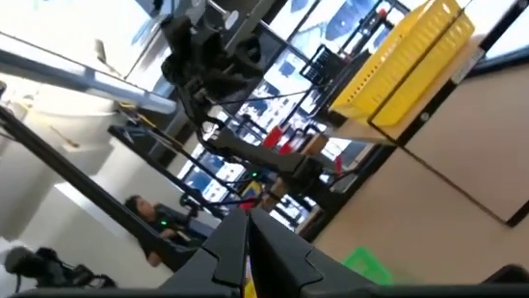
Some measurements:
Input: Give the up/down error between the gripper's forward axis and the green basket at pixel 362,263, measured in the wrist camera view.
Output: down: 21.0 cm
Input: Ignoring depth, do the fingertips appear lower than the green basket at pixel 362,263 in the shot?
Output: no
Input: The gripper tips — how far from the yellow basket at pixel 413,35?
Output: 31.1 cm
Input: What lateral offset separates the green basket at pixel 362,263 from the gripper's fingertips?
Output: right: 17.9 cm
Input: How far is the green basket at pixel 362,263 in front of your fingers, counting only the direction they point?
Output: 26.0 cm
